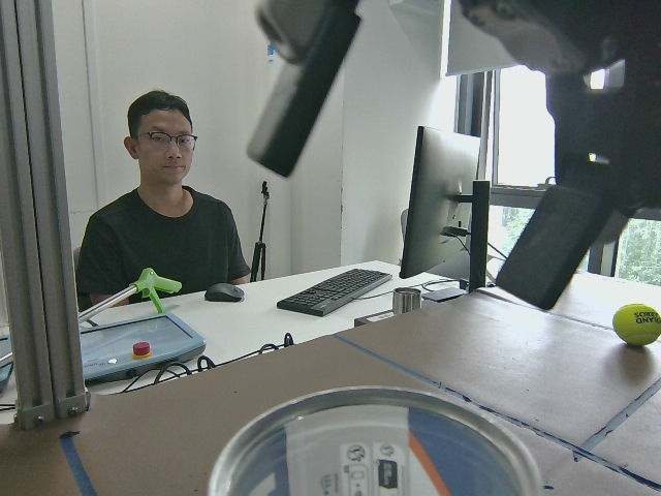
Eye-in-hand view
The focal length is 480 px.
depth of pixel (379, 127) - 252 cm
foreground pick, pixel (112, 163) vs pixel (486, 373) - pixel (486, 373)
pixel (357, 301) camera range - 131 cm
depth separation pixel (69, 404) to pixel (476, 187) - 63 cm
